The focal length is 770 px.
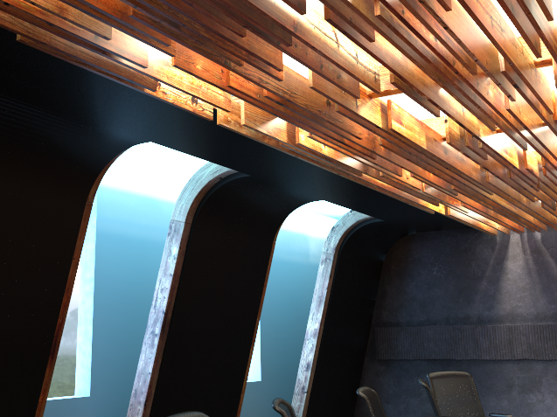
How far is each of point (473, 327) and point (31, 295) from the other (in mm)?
6802

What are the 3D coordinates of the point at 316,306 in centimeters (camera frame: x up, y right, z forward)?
(-125, 49, 1011)

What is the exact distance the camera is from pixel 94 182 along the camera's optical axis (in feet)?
20.0

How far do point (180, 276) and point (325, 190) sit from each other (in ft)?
5.64

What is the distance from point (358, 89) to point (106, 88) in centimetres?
152

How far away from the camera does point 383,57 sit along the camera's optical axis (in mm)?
3888

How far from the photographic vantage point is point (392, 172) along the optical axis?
650 centimetres

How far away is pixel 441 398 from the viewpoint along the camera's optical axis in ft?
26.7

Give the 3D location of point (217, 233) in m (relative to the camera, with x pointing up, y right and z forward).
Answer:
(-0.25, -0.61, 7.68)

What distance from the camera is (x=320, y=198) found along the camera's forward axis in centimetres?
826

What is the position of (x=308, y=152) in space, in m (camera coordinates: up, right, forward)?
(0.42, 0.22, 5.73)

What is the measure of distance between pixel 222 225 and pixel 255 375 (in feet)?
11.4

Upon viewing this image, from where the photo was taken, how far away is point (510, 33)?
156 inches

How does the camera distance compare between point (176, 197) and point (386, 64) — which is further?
point (176, 197)

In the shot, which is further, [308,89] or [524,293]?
[524,293]

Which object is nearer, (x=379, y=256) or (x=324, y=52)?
(x=324, y=52)

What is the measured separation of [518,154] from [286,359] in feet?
18.4

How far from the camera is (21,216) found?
550 centimetres

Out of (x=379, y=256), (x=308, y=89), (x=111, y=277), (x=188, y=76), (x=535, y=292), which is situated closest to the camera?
(x=188, y=76)

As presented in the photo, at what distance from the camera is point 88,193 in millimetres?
6029

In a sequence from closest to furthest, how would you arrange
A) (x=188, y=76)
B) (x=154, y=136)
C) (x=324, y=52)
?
(x=324, y=52)
(x=188, y=76)
(x=154, y=136)

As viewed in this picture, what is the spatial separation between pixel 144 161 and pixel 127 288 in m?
1.46

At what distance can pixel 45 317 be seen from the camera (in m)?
5.88
